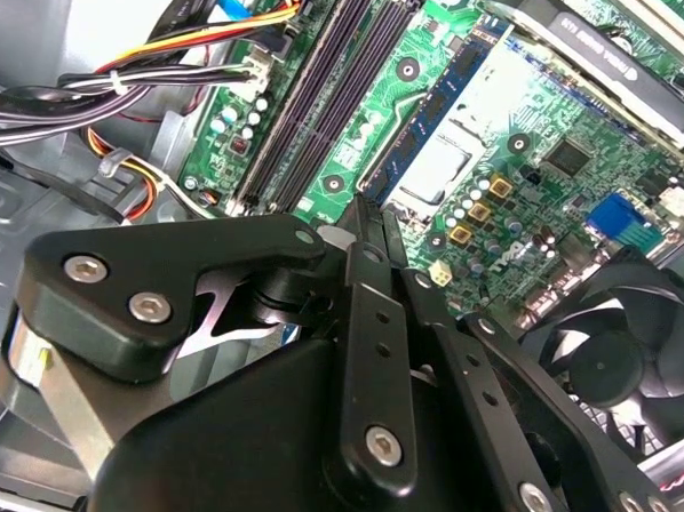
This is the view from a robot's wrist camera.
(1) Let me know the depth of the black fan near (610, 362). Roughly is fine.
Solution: Estimated at 8in.
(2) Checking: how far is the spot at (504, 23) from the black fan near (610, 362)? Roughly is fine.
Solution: Around 6in, point to point.
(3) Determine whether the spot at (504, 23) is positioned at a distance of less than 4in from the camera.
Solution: nope
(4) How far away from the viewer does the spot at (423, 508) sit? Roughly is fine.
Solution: It's roughly 3in from the lens.
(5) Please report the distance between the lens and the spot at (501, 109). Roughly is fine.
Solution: Close to 10in.
